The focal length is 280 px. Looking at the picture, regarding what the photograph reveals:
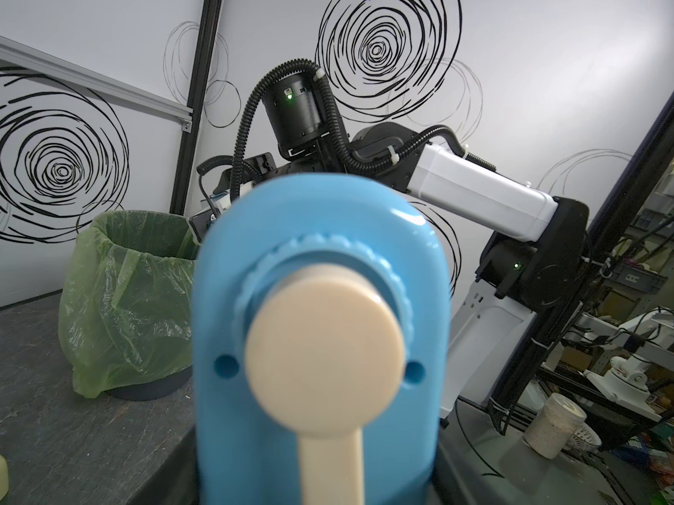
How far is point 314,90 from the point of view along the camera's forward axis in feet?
0.943

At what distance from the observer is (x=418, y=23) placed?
64.6 cm

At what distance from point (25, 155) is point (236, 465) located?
70.6cm

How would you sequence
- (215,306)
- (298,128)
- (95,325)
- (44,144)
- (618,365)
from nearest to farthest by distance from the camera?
(215,306) → (298,128) → (95,325) → (44,144) → (618,365)

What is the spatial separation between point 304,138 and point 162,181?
679 mm

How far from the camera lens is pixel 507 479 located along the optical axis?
7.3 centimetres

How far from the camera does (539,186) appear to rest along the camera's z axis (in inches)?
25.76

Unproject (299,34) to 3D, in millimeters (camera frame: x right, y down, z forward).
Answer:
(-96, -507, 698)

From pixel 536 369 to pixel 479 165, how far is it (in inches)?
22.33

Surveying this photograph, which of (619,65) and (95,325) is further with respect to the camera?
(619,65)

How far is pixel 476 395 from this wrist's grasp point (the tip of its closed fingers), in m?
0.819

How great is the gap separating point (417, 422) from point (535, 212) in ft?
1.288

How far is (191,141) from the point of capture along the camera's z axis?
0.791m

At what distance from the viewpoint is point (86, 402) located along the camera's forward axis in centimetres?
39.1

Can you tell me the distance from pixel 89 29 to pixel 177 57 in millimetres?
216

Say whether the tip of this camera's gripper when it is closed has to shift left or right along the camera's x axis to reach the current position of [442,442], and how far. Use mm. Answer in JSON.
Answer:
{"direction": "right", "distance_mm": 34}

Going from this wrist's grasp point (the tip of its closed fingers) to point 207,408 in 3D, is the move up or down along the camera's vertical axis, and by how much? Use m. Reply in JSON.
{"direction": "up", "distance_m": 0.020}

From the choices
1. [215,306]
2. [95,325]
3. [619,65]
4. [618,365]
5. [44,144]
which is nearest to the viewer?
[215,306]

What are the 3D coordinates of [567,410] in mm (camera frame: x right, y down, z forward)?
(503, 327, 665)

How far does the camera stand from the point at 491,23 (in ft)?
2.035

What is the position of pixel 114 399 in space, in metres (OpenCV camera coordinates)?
(-0.350, 0.216, 0.410)

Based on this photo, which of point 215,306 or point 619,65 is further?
point 619,65

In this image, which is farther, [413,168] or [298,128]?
[413,168]

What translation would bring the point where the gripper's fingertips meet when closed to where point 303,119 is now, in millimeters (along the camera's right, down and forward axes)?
(-27, -179, 193)

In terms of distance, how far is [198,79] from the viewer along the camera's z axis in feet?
2.461

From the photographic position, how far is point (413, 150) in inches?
12.36

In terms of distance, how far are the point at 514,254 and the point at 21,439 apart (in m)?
0.675
